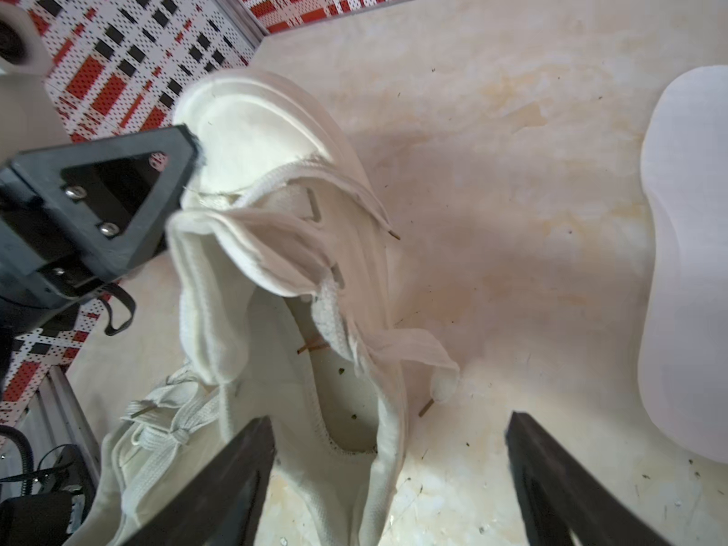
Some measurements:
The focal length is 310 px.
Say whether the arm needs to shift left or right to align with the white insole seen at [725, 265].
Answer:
right
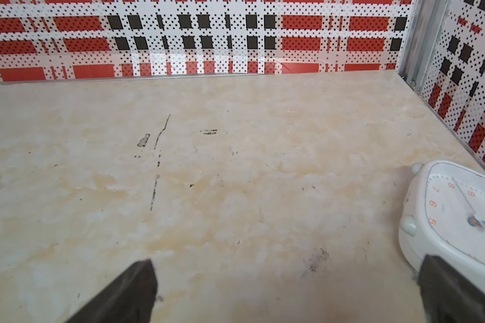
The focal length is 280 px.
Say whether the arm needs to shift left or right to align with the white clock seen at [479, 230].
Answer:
right
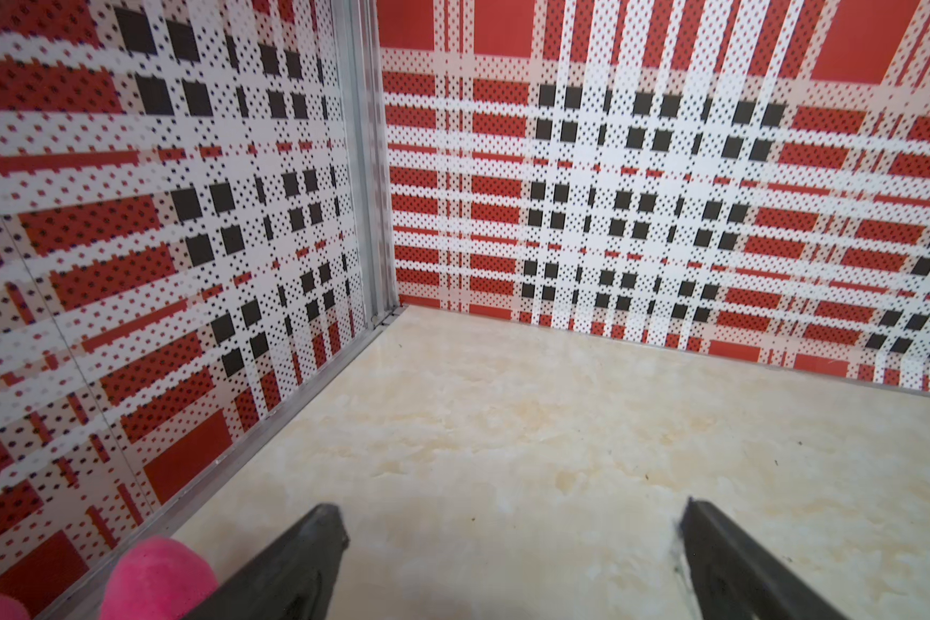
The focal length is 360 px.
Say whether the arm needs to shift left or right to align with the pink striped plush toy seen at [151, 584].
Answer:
left
